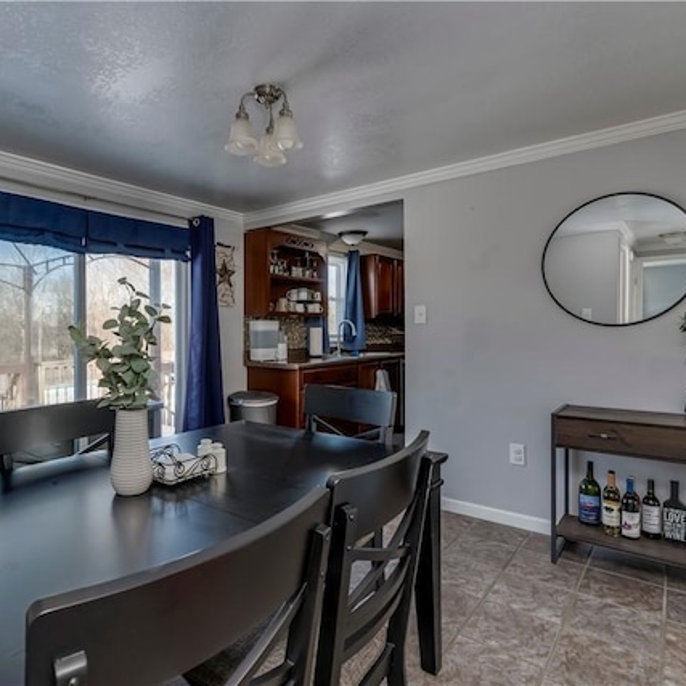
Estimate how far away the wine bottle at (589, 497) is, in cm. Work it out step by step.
Edges: (589, 460), (589, 525)
True size ≈ 33.4 cm
Apparent size = 525 − 460 = 65 px
Focal length ≈ 470 px
Depth = focal length × true size ÷ apparent size = 470 × 33.4 ÷ 65 = 241.5 cm
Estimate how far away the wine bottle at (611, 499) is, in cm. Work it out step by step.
Edges: (612, 470), (610, 535)
True size ≈ 32.4 cm
Apparent size = √((612 − 610)² + (535 − 470)²) = 65 px
Depth = focal length × true size ÷ apparent size = 470 × 32.4 ÷ 65 = 234.3 cm
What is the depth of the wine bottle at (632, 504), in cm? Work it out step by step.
Edges: (630, 477), (630, 539)
True size ≈ 29.9 cm
Apparent size = 539 − 477 = 62 px
Depth = focal length × true size ÷ apparent size = 470 × 29.9 ÷ 62 = 226.7 cm
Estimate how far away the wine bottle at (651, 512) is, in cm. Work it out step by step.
Edges: (651, 478), (651, 538)
True size ≈ 28.7 cm
Apparent size = 538 − 478 = 60 px
Depth = focal length × true size ÷ apparent size = 470 × 28.7 ÷ 60 = 224.8 cm
